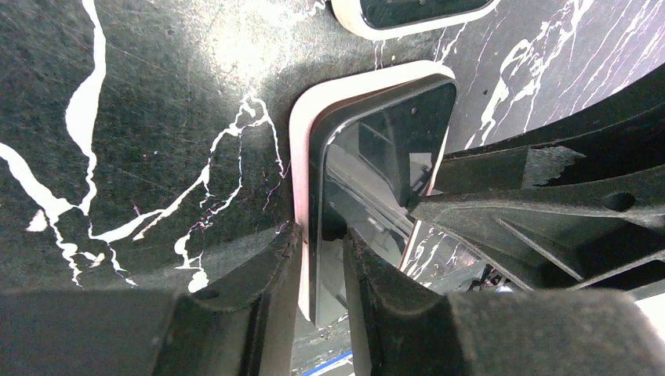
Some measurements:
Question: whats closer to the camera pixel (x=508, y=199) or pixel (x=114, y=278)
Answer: Pixel (x=114, y=278).

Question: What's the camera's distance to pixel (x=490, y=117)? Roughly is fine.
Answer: 20cm.

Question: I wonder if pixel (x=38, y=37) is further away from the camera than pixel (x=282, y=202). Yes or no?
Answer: No.

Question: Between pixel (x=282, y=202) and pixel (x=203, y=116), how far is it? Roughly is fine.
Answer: 5cm.

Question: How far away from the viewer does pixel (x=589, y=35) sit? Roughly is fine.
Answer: 21cm.

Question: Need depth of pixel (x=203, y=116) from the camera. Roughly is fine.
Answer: 10cm.

